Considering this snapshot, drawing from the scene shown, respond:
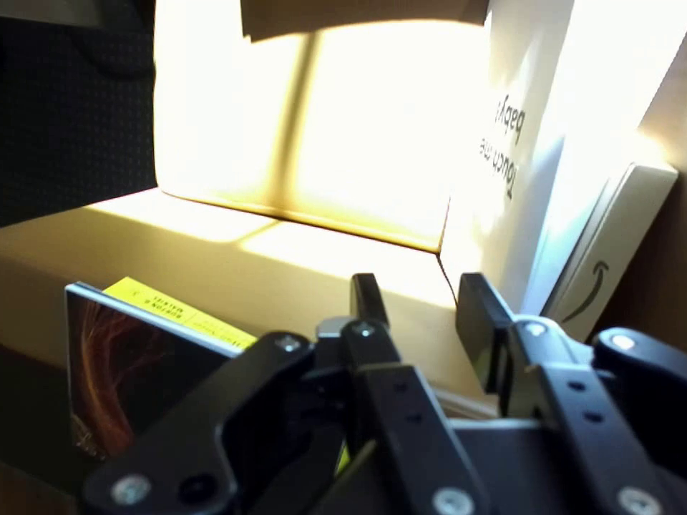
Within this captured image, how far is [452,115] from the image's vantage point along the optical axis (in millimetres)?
517

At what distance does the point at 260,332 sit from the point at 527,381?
0.961 ft

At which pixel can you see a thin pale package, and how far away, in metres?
(624, 236), 0.311 metres

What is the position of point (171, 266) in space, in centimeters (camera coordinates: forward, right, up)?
(47.2, -15.6, -0.8)

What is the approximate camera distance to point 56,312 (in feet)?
1.472

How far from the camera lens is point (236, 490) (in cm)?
8.7

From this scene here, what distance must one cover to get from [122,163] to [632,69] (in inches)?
42.76

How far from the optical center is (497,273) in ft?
1.171

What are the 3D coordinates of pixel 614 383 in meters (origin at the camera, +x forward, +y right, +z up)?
(0.116, 0.059, -0.028)

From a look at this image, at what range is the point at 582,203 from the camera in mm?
321

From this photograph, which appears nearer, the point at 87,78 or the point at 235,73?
the point at 235,73

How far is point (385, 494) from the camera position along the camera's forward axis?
81 mm

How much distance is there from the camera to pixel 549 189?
30.4 centimetres

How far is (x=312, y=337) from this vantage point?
15.45 inches

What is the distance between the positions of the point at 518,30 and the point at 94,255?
0.399 meters

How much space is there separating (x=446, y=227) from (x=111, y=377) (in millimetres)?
358

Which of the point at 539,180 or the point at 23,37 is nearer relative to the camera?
the point at 539,180

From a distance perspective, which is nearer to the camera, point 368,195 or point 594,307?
point 594,307
